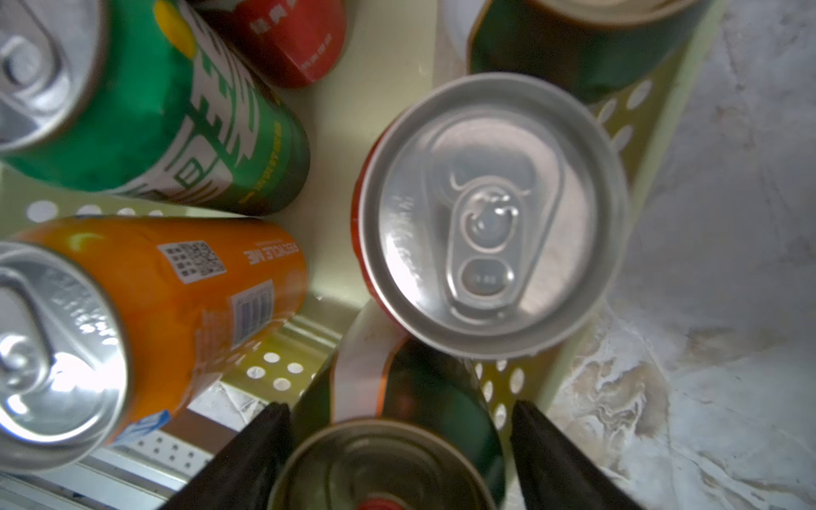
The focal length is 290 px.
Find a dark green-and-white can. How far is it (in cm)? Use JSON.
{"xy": [398, 443], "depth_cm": 6.6}
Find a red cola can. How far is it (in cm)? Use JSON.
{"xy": [287, 34], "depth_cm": 12.5}
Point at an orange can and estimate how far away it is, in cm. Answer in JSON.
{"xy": [148, 300], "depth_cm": 7.4}
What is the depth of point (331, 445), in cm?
6.6
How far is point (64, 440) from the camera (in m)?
0.072
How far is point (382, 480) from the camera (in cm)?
6.7
